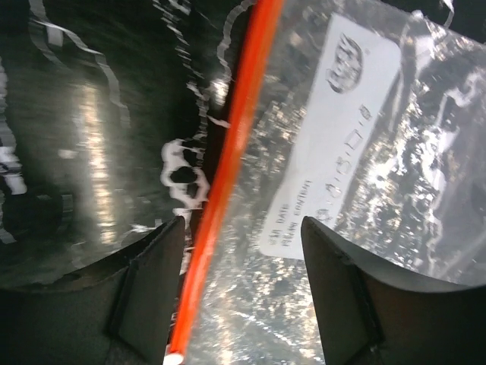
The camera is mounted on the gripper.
[request] Along the approach axis only, how far from the fingertips to the white label @ column 358, row 68? No need to be exact.
[reply] Around 8 cm forward.
[request] Horizontal alignment with the white label @ column 358, row 68 requires moving which way, left or right?
[reply] I'd say right.
